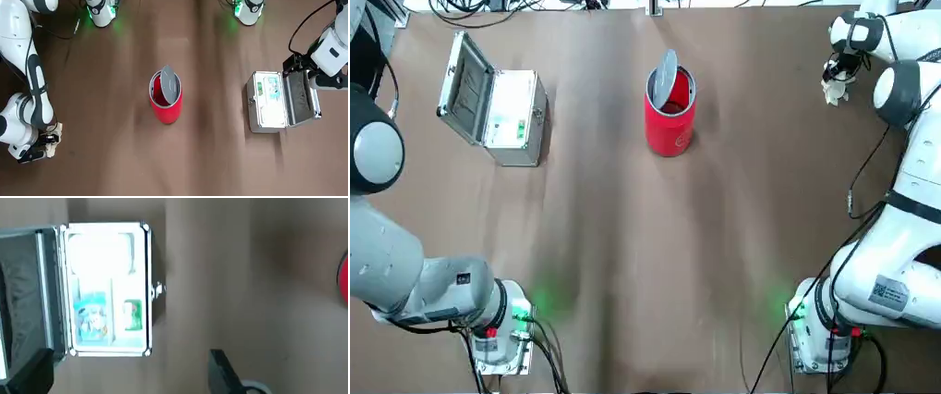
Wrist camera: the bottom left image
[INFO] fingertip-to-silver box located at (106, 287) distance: 36.9 cm.
